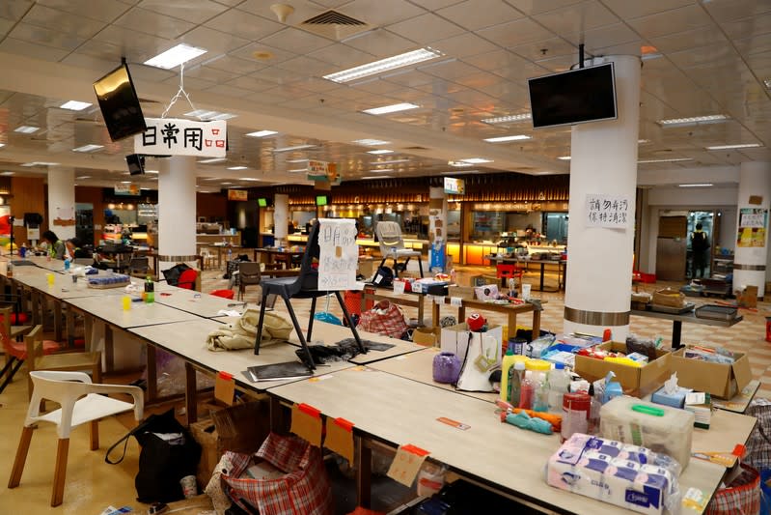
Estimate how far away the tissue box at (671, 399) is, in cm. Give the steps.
Opposite edges: (651, 394), (685, 402)
Physical size ~ 15.4 cm
Size in pixels = sqrt((685 - 651)**2 + (402 - 394)**2) = 35 px
Focal length ~ 500 px
Distance from the camera = focal length * physical size / size in pixels = 500 * 15.4 / 35 = 220.0 cm
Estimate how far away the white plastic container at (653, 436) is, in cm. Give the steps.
Opposite edges: (600, 410), (692, 441)
Physical size ~ 35.1 cm
Size in pixels = sqrt((692 - 600)**2 + (441 - 410)**2) = 97 px
Distance from the camera = focal length * physical size / size in pixels = 500 * 35.1 / 97 = 180.9 cm
